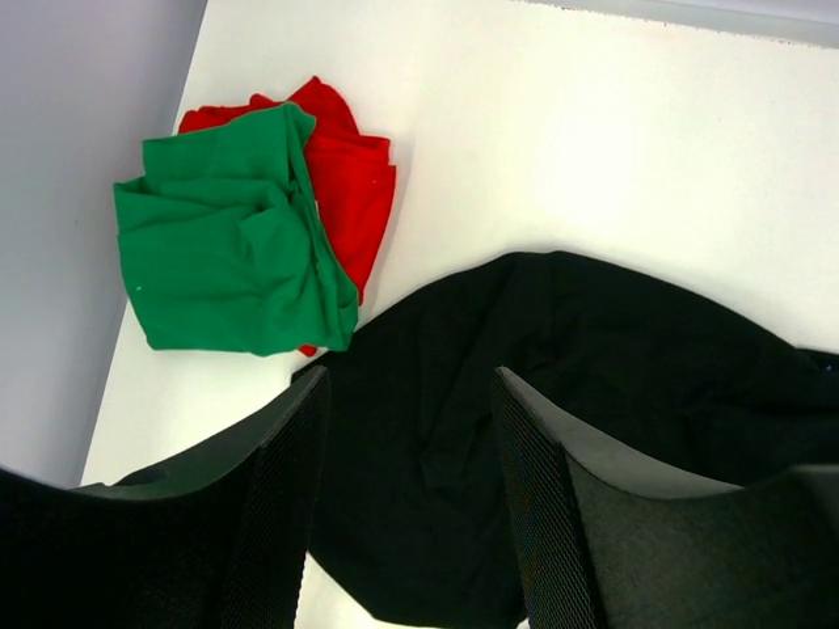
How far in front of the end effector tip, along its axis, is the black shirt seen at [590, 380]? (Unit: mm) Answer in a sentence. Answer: Only counting the approach direction, the black shirt seen at [590, 380] is forward of the fingertip plane by 168 millimeters.
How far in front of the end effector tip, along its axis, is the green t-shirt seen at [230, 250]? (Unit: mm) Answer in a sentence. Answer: Only counting the approach direction, the green t-shirt seen at [230, 250] is forward of the fingertip plane by 261 millimeters.
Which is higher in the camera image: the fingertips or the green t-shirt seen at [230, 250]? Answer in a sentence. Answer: In the camera image, the green t-shirt seen at [230, 250] appears higher than the fingertips.
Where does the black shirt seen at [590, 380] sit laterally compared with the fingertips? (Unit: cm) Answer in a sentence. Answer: I need to move sideways to line up with the black shirt seen at [590, 380], and the move is 15.7 centimeters to the right.
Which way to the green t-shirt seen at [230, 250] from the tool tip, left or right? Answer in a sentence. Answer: In this image, the green t-shirt seen at [230, 250] sits on the gripper's left.
